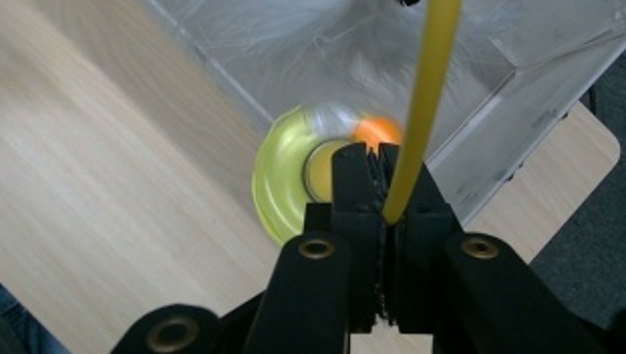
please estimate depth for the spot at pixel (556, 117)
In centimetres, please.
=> 29.9 cm
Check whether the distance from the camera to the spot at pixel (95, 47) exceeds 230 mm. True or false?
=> true
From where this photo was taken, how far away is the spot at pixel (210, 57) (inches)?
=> 19.1 in
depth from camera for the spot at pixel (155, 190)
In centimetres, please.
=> 48.9 cm
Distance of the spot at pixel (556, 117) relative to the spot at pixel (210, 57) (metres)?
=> 0.352 m
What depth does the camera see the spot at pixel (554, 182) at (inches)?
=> 19.5 in
